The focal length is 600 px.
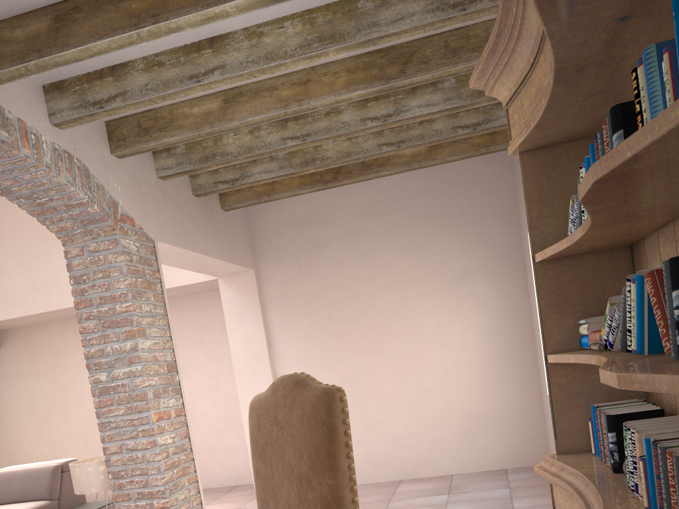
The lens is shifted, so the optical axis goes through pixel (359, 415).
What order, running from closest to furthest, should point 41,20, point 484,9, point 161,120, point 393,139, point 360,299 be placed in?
point 41,20
point 484,9
point 161,120
point 393,139
point 360,299

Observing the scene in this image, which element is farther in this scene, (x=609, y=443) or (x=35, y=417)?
(x=35, y=417)

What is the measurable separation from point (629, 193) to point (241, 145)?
12.0 ft

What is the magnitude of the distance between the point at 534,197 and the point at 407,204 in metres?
4.11

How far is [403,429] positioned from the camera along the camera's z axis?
5823 millimetres

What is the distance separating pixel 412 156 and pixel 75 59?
287 centimetres

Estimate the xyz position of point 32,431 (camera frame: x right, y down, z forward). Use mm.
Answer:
(-4043, 207, 7430)

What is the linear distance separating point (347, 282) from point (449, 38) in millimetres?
2706

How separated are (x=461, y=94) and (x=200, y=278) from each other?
3.26 m

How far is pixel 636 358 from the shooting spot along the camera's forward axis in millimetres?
1047

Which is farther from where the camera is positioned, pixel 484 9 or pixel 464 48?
pixel 464 48

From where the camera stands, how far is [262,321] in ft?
19.3

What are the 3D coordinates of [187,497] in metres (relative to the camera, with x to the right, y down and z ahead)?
(-1.16, 0.56, 4.05)

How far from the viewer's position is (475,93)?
12.2ft

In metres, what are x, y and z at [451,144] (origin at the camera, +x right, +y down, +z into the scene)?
(0.73, -2.16, 4.80)

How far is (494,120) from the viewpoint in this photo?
166 inches

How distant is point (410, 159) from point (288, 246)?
1521 mm

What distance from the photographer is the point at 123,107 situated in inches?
122

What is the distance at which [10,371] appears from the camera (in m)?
7.38

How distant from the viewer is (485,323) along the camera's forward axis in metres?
5.55

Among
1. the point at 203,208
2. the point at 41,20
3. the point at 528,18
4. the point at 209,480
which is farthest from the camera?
the point at 209,480

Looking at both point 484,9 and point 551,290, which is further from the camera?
point 484,9

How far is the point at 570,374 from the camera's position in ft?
5.60
